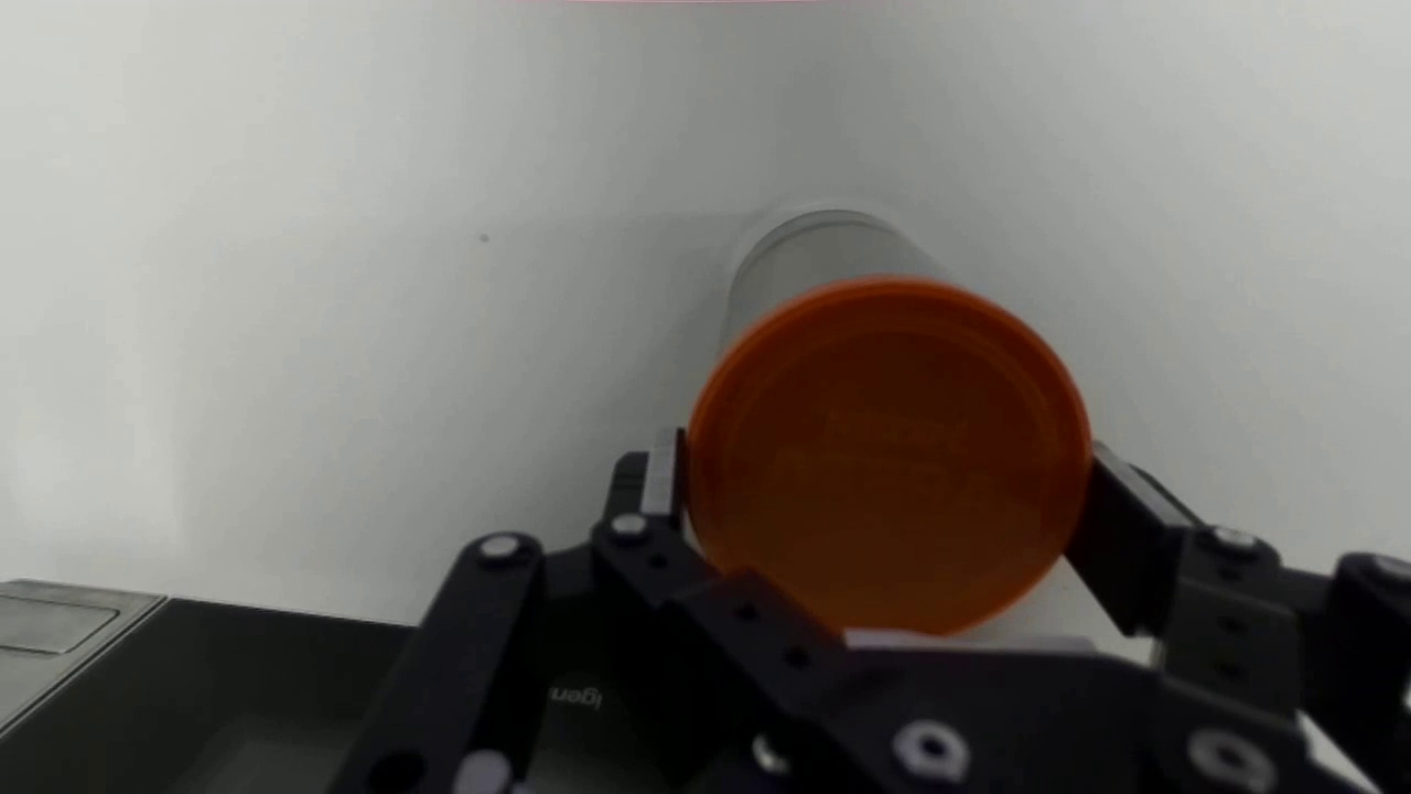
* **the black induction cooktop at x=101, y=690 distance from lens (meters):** 0.273
